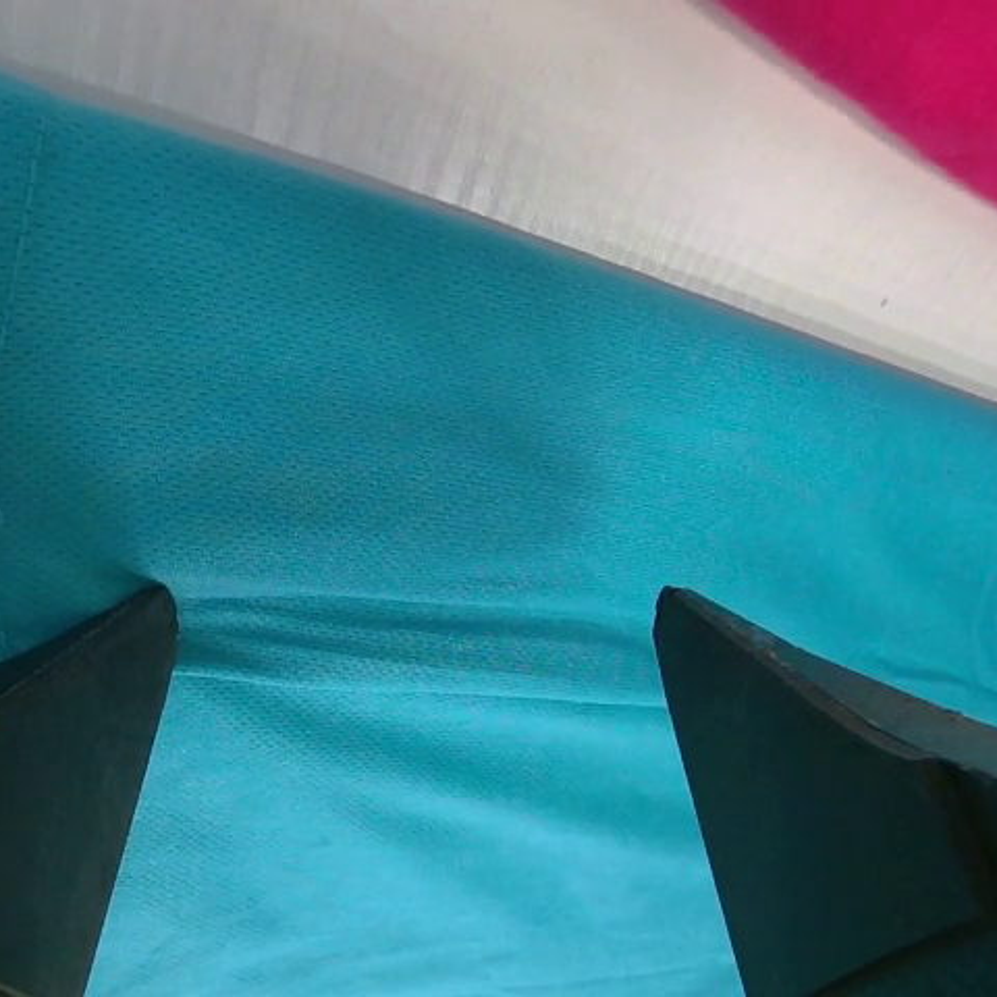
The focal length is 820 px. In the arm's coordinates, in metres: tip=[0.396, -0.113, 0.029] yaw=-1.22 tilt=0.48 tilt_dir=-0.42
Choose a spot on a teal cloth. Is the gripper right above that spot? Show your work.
Teal cloth: at (412, 447)
Where the gripper would land: (397, 580)
Gap right in the image ≈ 0.004 m
Gap up in the image ≈ 0.025 m
Image right, in the arm's axes = (cos(yaw), sin(yaw)) = (cos(-1.22), sin(-1.22)) = (0.344, -0.939)
Image up, in the arm's axes = (-sin(yaw), cos(yaw)) = (0.939, 0.344)
Move = gap right × image right + gap up × image up = 0.004 × (0.344, -0.939) + 0.025 × (0.939, 0.344) = (0.025, 0.005) m
Goal = tip + move = (0.396, -0.113) + (0.025, 0.005) = (0.421, -0.108) m
Length of the move = √(0.025² + 0.005²) = 0.025 m
Lined up (within 0.02 m)? 0.025 ≥ 0.02, so no
